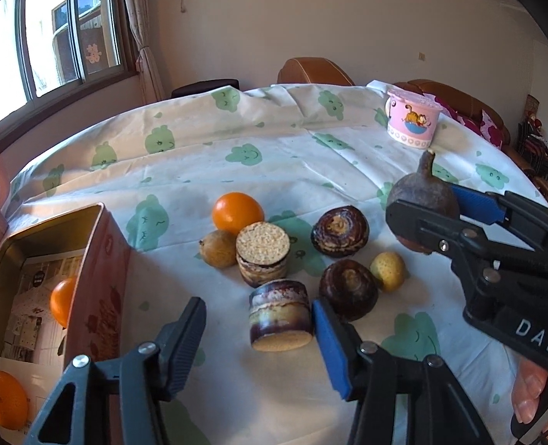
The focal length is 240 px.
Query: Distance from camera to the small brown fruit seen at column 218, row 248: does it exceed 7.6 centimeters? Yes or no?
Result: Yes
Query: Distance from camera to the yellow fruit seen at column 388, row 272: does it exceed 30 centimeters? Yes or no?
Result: No
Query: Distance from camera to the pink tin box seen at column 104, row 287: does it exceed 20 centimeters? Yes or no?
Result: No
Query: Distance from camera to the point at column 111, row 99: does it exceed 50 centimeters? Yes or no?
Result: Yes
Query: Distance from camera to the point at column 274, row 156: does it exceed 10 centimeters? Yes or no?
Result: Yes
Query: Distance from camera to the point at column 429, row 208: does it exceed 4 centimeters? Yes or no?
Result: Yes
